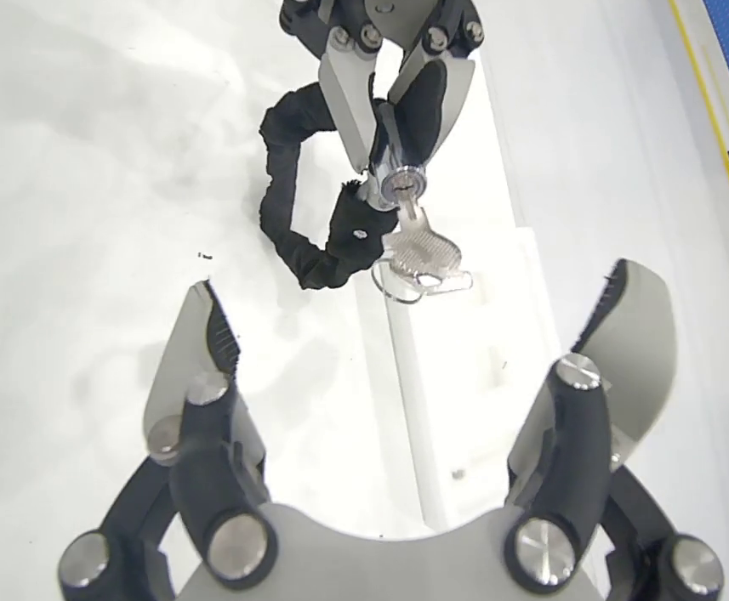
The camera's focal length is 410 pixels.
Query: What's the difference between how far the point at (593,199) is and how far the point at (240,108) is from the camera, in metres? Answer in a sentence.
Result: The point at (593,199) is 1.11m farther back.
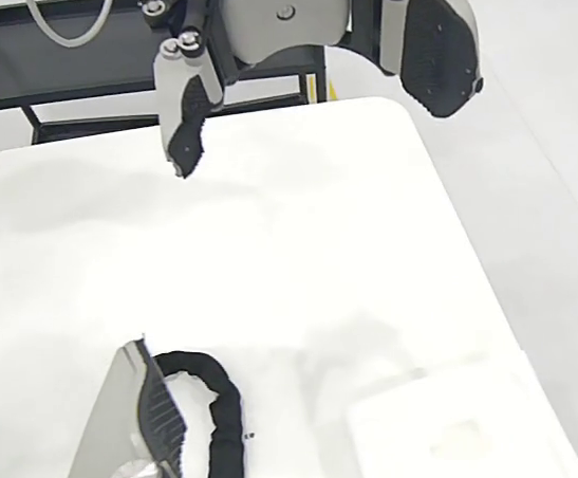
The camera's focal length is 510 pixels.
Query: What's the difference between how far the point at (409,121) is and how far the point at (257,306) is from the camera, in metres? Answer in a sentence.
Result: The point at (409,121) is 0.17m farther back.
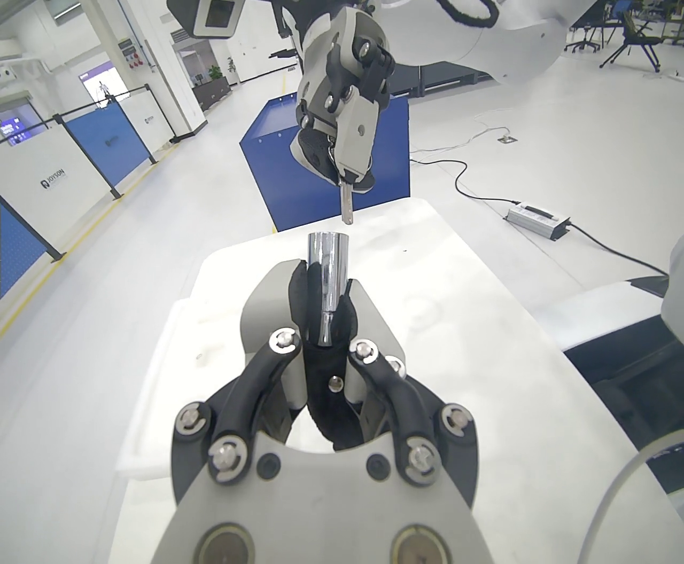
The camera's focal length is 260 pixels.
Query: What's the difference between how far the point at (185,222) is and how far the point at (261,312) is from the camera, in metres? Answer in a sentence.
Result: The point at (185,222) is 2.26m farther back.
